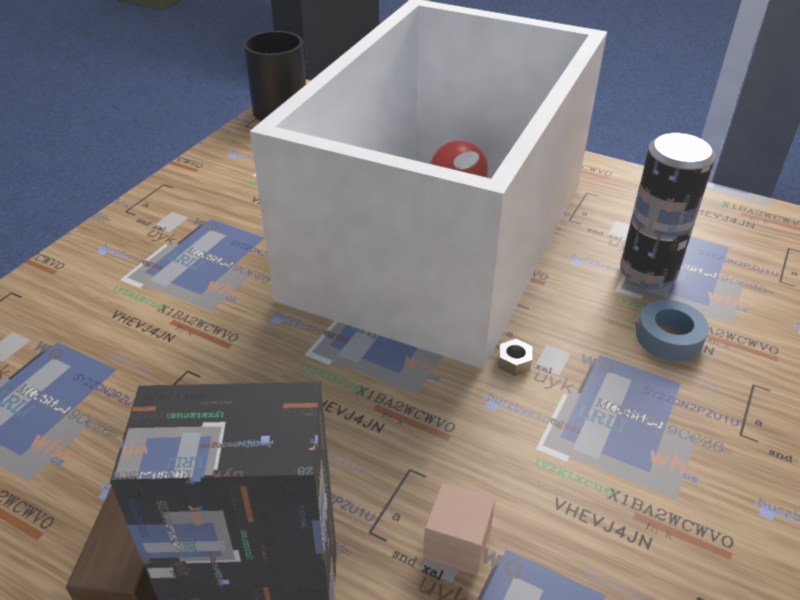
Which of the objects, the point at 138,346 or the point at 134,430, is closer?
the point at 134,430

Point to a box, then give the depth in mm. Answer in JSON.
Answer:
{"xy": [229, 491], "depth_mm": 358}

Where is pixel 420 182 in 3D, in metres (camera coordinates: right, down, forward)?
(0.014, -0.082, 0.539)

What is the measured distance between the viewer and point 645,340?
0.641 metres

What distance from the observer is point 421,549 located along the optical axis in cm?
50.5

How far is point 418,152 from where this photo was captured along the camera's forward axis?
0.878 meters

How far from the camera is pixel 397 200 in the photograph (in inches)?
21.96

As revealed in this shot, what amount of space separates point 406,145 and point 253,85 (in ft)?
0.687

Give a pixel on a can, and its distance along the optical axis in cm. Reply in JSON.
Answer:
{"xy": [666, 209], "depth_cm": 64.4}

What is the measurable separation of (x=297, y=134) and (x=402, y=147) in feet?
0.915

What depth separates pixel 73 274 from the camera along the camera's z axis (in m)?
0.716

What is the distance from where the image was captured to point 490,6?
3402 millimetres

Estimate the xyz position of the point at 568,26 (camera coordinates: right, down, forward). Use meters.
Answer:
(0.160, -0.259, 0.730)

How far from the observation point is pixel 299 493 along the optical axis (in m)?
0.361

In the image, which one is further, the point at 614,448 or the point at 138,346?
the point at 138,346

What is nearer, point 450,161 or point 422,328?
point 422,328

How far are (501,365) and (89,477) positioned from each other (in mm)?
321

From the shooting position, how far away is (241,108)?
2.678m

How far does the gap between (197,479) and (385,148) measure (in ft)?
1.670
